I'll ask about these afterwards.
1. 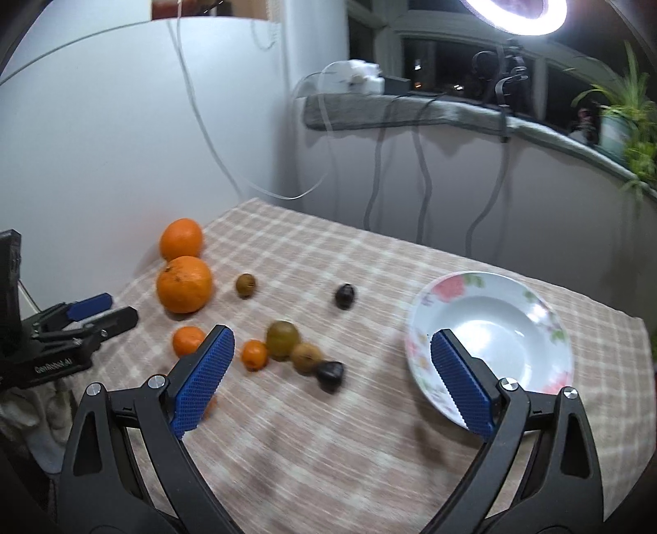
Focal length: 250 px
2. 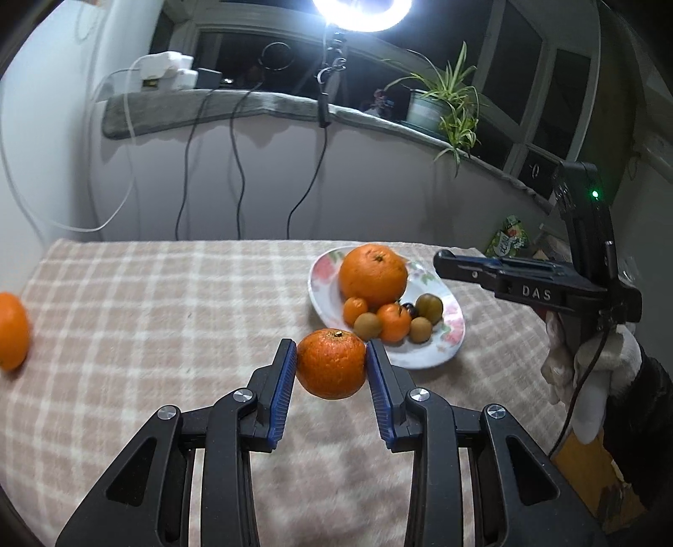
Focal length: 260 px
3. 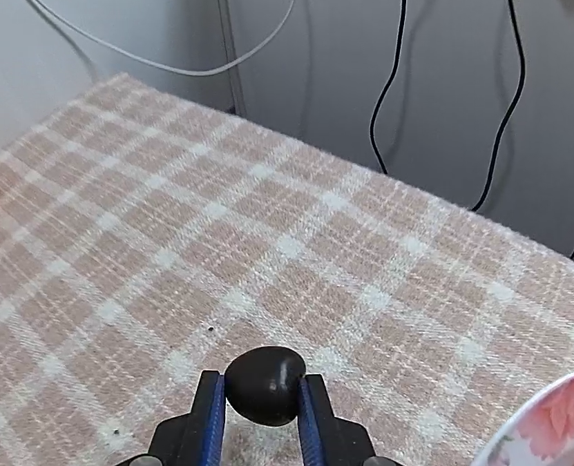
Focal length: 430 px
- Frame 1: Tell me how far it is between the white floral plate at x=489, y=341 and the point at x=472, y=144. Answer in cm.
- 34.2cm
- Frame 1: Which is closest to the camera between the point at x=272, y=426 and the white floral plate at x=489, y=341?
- the point at x=272, y=426
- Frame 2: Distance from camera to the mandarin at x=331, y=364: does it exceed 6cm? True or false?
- true
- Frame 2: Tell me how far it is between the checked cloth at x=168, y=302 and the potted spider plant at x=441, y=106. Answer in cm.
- 66.5cm
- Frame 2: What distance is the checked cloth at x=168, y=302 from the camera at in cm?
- 21.7cm
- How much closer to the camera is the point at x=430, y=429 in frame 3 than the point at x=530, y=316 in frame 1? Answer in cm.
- 5.8cm
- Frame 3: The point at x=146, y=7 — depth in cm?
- 36.5cm
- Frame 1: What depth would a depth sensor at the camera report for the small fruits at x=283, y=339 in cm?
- 20.8cm
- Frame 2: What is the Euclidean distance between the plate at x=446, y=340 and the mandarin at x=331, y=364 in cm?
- 17.7cm
